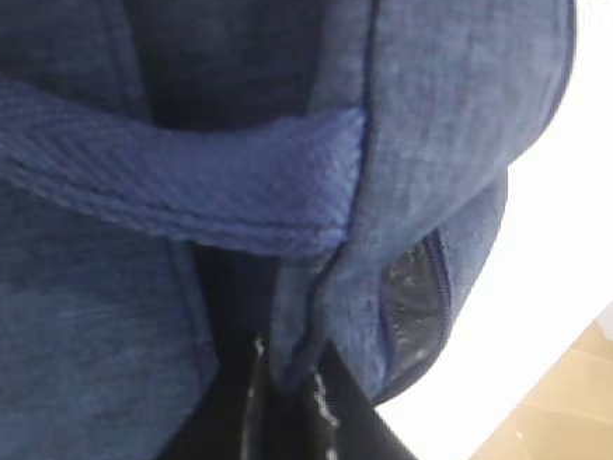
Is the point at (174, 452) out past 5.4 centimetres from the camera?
yep
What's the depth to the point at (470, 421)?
Maybe 37.6 centimetres.
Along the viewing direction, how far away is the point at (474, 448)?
Around 37.9 centimetres.
